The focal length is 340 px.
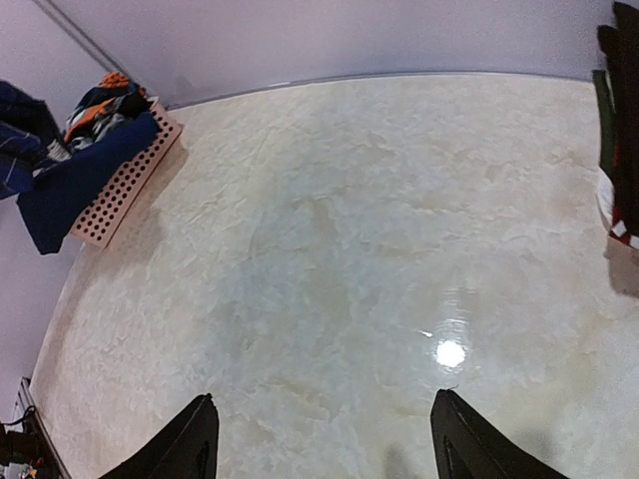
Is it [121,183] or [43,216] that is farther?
[121,183]

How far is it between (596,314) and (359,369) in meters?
0.19

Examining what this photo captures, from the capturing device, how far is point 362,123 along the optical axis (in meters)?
0.38

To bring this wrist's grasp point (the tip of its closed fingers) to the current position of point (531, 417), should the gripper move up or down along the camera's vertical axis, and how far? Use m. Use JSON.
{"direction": "down", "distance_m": 0.072}

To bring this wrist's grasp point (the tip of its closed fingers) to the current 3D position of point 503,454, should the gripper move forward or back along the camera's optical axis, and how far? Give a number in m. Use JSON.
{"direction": "back", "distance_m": 0.037}

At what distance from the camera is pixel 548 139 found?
265 millimetres

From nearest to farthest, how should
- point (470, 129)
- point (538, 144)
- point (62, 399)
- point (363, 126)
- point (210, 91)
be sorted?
point (538, 144)
point (470, 129)
point (363, 126)
point (62, 399)
point (210, 91)

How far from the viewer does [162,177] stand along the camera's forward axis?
1.784ft

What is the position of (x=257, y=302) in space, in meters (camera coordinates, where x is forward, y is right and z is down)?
(0.332, -0.064, 0.064)

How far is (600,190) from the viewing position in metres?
0.22

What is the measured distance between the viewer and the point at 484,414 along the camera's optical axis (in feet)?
0.66

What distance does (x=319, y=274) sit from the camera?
31.4 centimetres

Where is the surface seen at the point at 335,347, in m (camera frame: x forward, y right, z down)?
(0.275, 0.012, 0.091)

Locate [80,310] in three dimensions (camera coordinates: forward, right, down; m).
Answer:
(0.497, -0.432, 0.130)

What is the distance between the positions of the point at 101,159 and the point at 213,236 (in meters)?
0.25

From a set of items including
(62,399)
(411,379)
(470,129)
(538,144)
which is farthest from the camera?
(62,399)

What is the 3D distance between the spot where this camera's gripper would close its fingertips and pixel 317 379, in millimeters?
187

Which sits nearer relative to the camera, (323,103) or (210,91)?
(323,103)

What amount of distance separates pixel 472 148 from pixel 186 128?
51.1 centimetres

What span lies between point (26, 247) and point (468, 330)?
78.2 centimetres

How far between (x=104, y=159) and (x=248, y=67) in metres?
0.28

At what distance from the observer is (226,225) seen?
405mm

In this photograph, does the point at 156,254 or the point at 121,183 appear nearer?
the point at 156,254

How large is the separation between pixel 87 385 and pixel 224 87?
1.869 feet

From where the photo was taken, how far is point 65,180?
412 millimetres

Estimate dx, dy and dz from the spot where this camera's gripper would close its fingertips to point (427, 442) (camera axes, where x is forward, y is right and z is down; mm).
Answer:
(114, 76, 95)

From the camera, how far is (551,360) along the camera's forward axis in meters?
0.19
